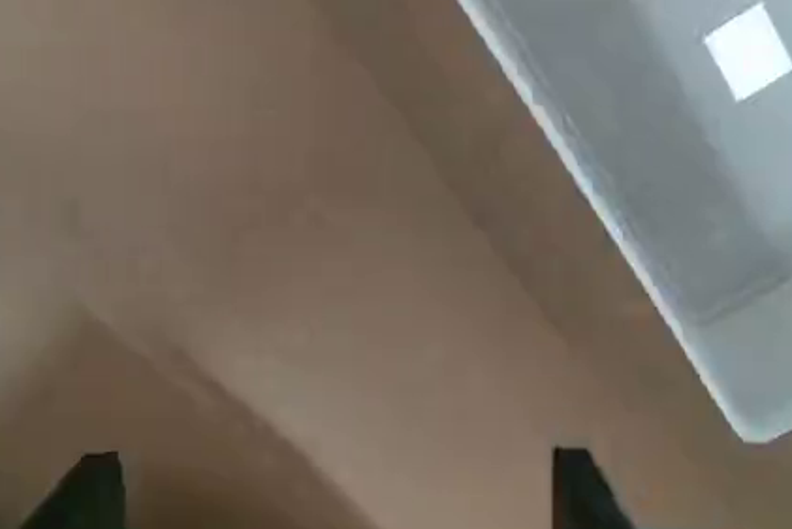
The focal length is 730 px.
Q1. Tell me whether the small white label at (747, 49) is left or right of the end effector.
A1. It's right for the small white label at (747, 49).

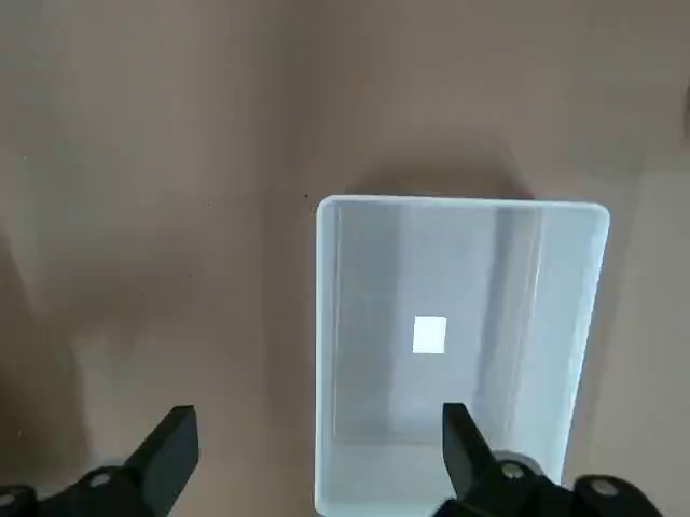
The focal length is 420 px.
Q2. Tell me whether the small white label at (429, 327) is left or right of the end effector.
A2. It's right for the small white label at (429, 327).

